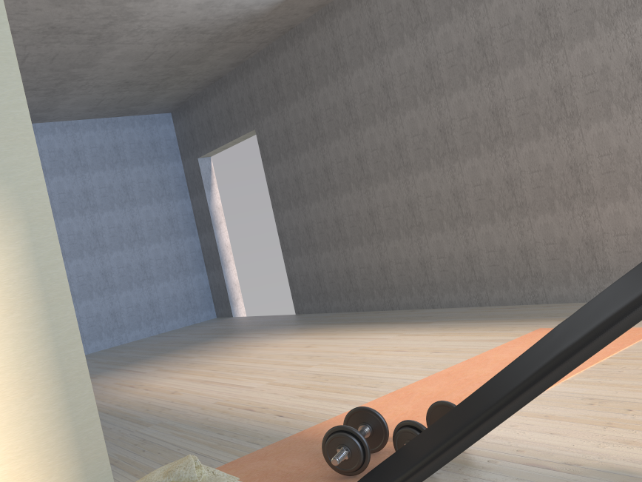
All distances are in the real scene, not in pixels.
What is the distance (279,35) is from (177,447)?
450 centimetres

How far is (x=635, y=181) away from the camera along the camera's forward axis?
13.1 feet

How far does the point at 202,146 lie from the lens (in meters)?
8.11

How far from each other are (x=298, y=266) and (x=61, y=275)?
450 cm

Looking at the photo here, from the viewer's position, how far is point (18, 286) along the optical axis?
2399 mm

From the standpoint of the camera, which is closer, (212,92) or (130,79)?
(130,79)

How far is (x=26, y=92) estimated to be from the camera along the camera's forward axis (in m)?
6.34

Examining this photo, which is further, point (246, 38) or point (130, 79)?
point (130, 79)

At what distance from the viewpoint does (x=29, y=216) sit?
2.45m

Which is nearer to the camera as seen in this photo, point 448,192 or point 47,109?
point 448,192

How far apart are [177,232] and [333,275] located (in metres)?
2.86

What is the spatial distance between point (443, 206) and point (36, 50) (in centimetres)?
353

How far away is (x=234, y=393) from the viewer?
3.87 m

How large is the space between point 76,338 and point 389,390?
1.51 meters

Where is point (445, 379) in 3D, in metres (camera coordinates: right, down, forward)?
(0.60, 0.67, 3.19)

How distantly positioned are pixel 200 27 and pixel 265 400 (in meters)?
3.52

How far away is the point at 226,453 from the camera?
2.75 metres

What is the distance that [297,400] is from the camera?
11.1 ft

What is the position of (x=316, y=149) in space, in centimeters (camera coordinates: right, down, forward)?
(-5, -88, 633)

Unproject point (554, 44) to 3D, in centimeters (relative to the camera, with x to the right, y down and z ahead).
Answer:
(147, -124, 423)

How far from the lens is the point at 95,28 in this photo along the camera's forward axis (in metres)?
5.14

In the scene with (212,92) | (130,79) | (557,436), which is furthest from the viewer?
(212,92)

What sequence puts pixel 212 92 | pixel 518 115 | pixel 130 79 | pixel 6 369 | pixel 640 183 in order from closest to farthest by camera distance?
pixel 6 369
pixel 640 183
pixel 518 115
pixel 130 79
pixel 212 92
